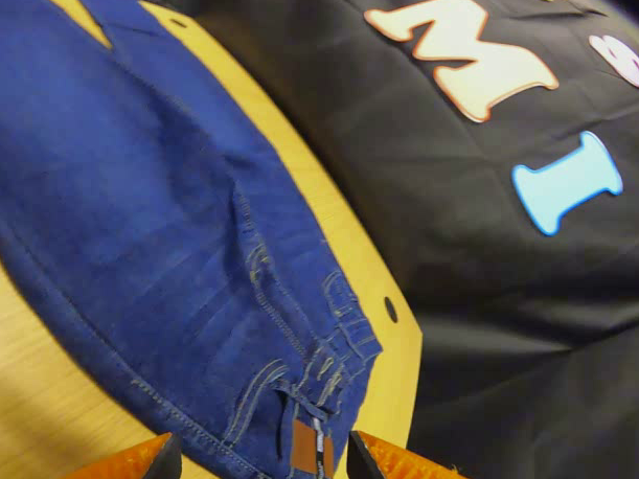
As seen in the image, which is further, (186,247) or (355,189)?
(355,189)

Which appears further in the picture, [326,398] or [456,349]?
[456,349]

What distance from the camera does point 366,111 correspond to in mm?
650

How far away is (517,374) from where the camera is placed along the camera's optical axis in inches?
26.89

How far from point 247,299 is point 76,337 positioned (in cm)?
13.5

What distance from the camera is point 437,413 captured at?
71.0cm

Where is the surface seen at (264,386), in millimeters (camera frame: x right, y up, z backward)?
(-36, -112, -203)

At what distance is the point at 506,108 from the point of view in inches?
22.88

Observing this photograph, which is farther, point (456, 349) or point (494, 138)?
point (456, 349)

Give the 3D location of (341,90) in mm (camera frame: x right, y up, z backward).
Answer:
(58, 363, -649)

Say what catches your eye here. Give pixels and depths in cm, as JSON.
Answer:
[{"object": "jeans", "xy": [120, 204], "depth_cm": 18.7}, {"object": "waist", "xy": [319, 370], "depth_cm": 26.7}, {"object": "black cloth wall", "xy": [540, 329], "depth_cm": 68.3}]

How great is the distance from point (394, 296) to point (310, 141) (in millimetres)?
417

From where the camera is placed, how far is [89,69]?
8.35 inches

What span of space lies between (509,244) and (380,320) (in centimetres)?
37.7

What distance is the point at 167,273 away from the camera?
0.193 m

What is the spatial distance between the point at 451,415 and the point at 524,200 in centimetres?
60.0

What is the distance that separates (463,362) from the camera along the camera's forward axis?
0.755 meters

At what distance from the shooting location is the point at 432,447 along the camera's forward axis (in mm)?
631
